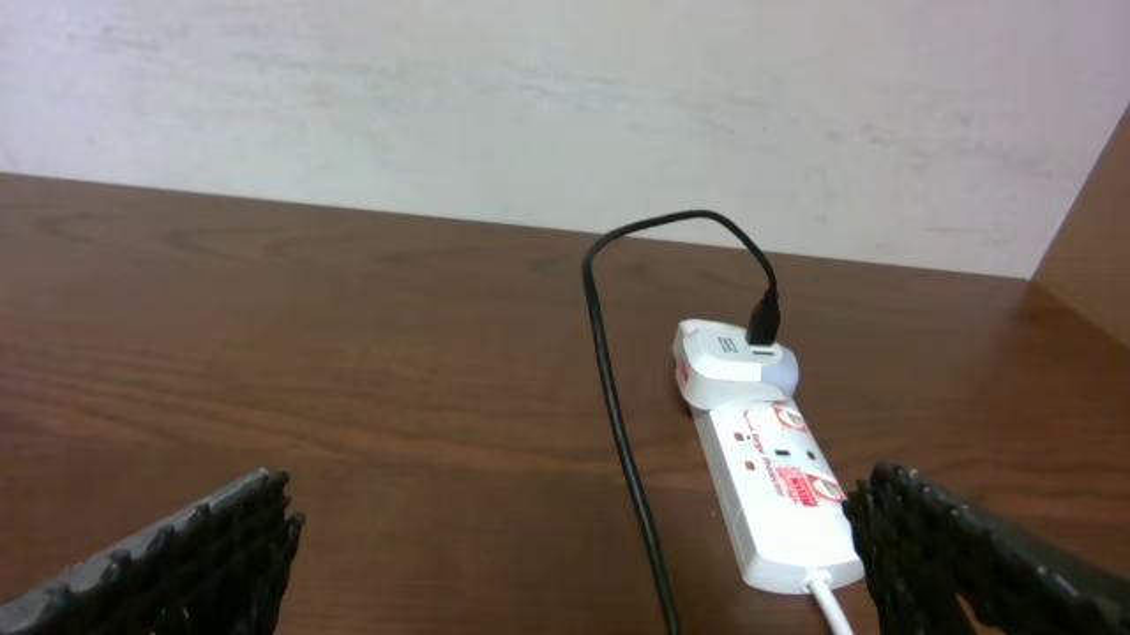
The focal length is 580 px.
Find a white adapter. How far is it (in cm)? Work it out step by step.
Location: (779, 487)
Edge pixels: (723, 325), (812, 591)
Apparent size = √((812 − 723)² + (591 − 325)²) = 280 px
Physical size ≈ 15.8 cm
Distance = focal length × physical size / apparent size = 580 × 15.8 / 280 = 32.7 cm
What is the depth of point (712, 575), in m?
0.279
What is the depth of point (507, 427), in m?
0.348
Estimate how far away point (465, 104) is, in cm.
56.0
